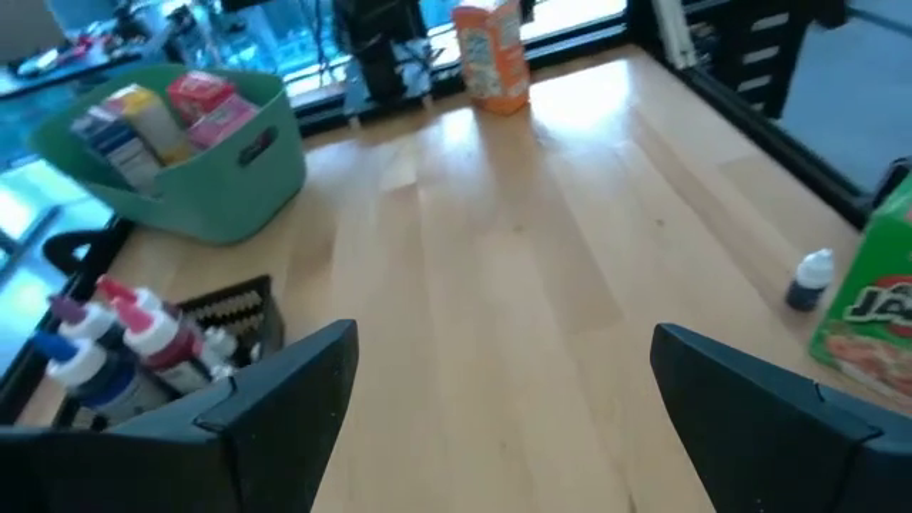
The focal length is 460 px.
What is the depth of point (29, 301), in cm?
52.4
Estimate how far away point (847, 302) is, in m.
0.243
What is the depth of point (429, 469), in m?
0.292
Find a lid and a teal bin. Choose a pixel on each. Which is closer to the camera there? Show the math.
Lid: pixel (150, 334), depth ≈ 29.5 cm
Teal bin: pixel (220, 194), depth ≈ 46.3 cm
Comparison: 29.5 < 46.3
Closer to the camera: lid
